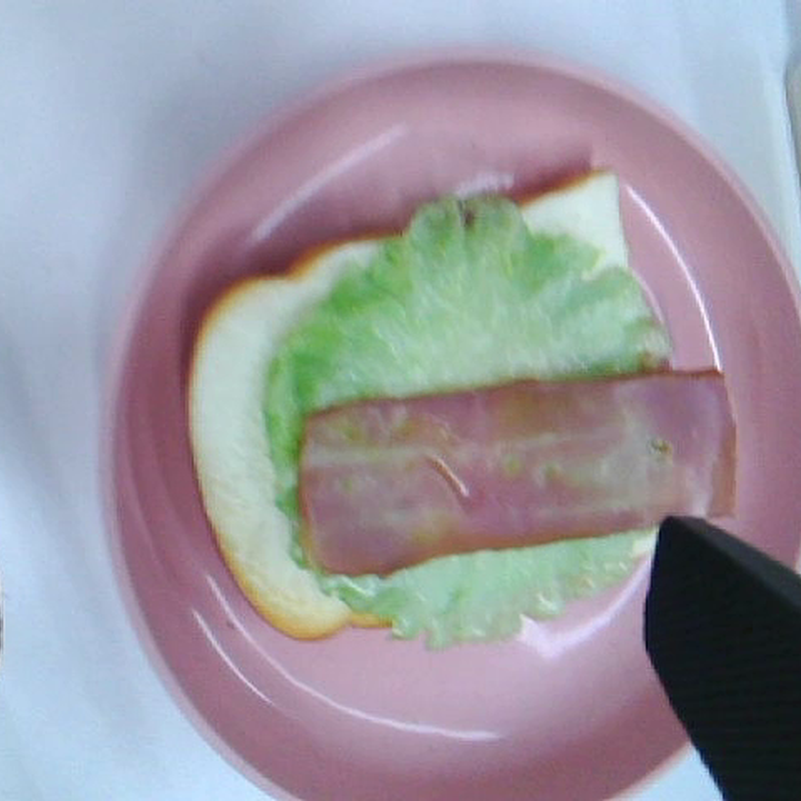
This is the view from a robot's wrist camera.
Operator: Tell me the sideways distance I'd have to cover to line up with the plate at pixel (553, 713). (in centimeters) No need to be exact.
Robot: right: 7
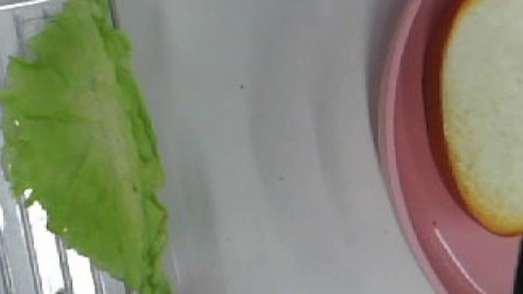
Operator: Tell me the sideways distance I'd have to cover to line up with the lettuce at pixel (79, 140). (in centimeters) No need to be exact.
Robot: left: 5
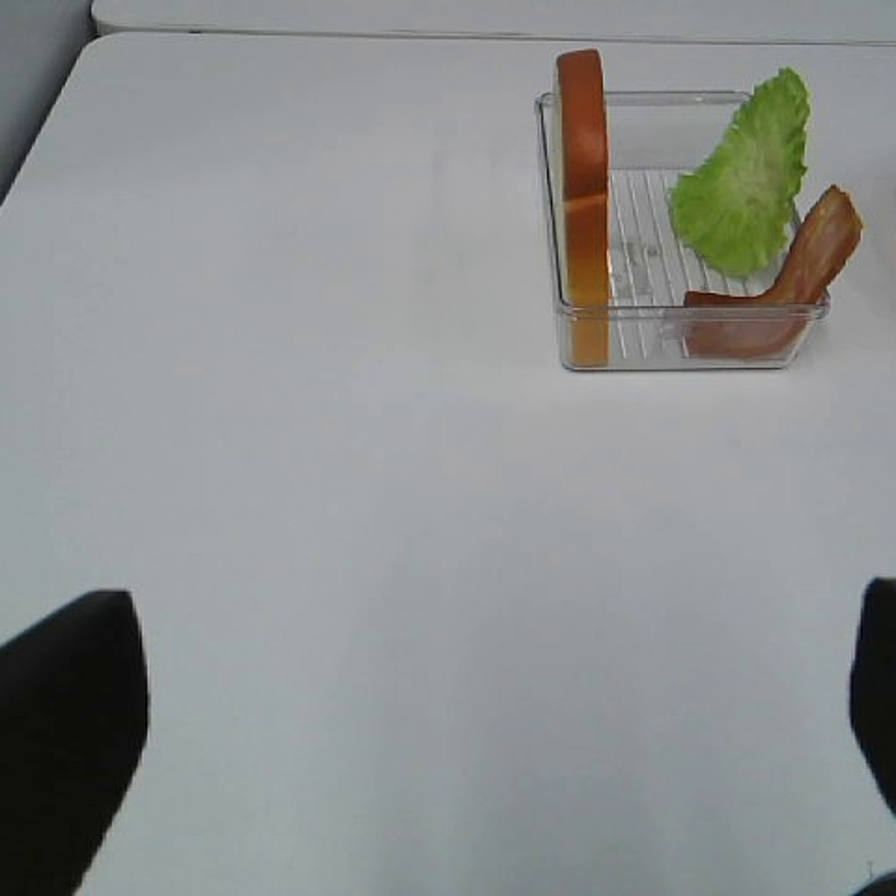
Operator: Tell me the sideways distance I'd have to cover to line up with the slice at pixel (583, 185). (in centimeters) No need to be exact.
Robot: right: 4
